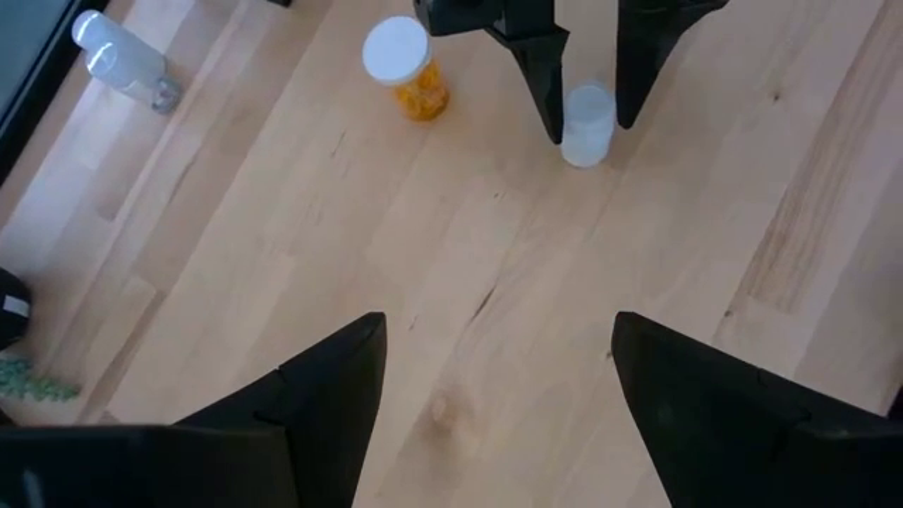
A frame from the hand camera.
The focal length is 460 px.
Suppose someone at the camera is told the white bottle @ (127, 64) is leftward of the white cap @ (397, 44). Were they told the truth? -> yes
Shifting the white bottle @ (127, 64) which way, right or left in the camera view, would widen the horizontal gap between it and the white cap @ (397, 44)? -> left
